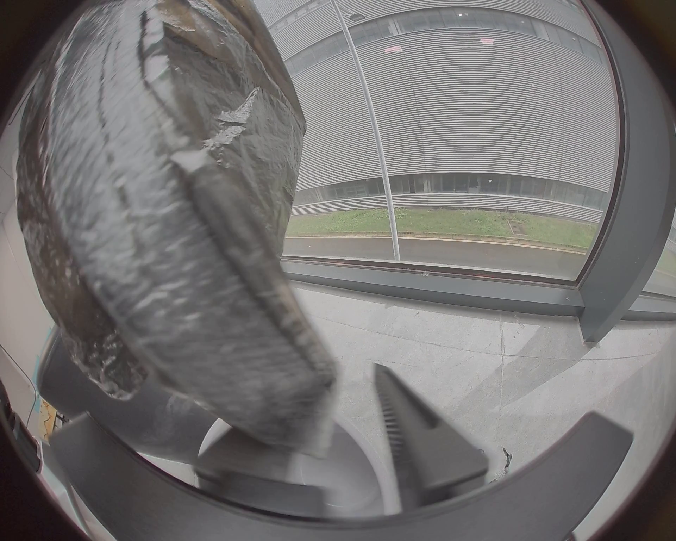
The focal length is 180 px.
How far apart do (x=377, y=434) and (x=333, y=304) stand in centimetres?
37.0

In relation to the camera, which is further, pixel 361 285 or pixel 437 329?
pixel 361 285

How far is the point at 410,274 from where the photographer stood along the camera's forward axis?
0.50m

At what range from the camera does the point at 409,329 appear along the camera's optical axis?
1.402 feet

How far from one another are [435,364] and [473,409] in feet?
0.41

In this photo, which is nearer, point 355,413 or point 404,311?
point 355,413

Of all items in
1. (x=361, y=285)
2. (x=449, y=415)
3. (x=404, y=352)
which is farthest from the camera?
(x=361, y=285)

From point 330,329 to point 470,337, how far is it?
365mm

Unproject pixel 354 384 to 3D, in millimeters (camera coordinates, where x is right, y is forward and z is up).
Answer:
(39, 373, -258)

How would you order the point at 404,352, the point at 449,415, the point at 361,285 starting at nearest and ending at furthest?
1. the point at 449,415
2. the point at 404,352
3. the point at 361,285

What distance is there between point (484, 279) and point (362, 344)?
14.51 inches

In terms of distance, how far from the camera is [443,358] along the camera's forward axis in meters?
0.35

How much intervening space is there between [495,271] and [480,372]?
10.44 inches

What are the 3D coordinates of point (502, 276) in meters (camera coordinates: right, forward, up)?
(0.444, 0.384, -0.015)

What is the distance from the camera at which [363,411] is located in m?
0.32

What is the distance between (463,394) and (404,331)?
0.651ft

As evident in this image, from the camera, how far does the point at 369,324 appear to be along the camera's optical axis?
476 millimetres

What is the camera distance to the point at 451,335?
1.239ft

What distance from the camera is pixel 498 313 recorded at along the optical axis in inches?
14.26

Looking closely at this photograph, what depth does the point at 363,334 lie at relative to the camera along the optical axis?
45.9 cm

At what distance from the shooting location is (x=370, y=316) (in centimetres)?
49.4

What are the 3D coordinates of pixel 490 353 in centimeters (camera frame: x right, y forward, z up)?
(34.4, 31.1, -18.3)
